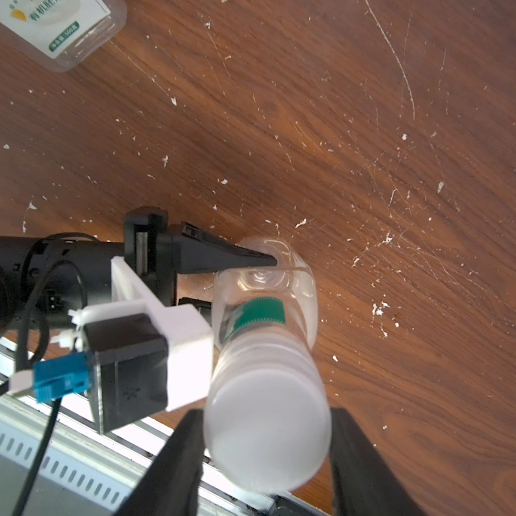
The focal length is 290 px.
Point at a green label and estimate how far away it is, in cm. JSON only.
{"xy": [72, 29], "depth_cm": 22.3}
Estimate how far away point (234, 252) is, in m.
0.191
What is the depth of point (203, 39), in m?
0.259
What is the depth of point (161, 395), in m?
0.121
